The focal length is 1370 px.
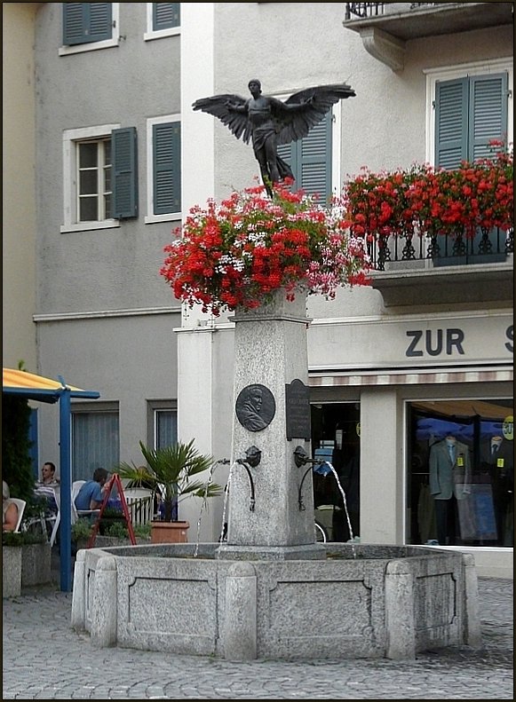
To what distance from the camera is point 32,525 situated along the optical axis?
1689 centimetres

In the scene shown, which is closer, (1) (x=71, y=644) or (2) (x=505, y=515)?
(1) (x=71, y=644)

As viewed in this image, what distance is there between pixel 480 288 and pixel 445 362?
3.44 feet

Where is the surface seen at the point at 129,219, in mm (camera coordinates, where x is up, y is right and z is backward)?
(2181, -2137, -22781)

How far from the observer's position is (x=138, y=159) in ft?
75.0

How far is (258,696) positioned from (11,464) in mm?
8264

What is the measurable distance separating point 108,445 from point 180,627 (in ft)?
42.6

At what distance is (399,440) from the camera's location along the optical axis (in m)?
18.2

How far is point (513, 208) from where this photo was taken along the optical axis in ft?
54.4

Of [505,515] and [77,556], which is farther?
[505,515]

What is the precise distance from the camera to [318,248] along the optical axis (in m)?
11.4

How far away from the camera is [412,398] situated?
18.2m

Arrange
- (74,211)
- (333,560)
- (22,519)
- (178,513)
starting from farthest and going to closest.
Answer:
(74,211), (178,513), (22,519), (333,560)

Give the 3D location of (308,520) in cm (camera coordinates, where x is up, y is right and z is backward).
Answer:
(-143, 43, -1159)

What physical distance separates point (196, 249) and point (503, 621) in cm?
467

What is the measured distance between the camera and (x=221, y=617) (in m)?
10.2

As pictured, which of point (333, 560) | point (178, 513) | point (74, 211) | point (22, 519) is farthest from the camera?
point (74, 211)

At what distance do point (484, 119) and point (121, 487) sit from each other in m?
6.68

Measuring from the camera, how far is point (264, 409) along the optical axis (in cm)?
1141

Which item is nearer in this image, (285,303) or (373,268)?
(285,303)

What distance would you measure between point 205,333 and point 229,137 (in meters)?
2.83

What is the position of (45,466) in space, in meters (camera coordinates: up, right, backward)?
(-1.81, -3.32, -21.47)

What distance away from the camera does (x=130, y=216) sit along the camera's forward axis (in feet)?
74.5
